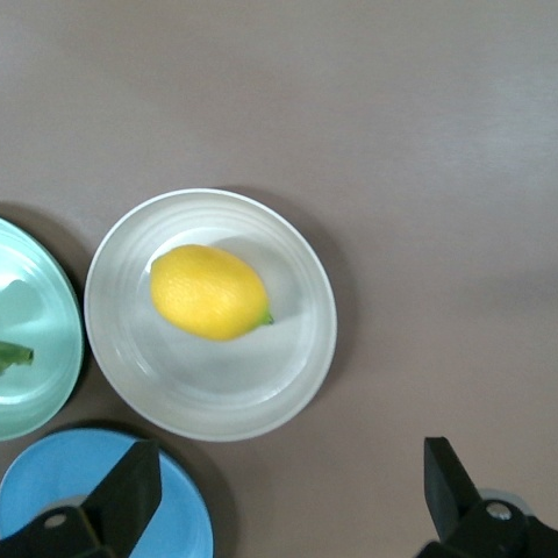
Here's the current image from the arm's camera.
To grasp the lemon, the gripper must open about 72 millimetres.
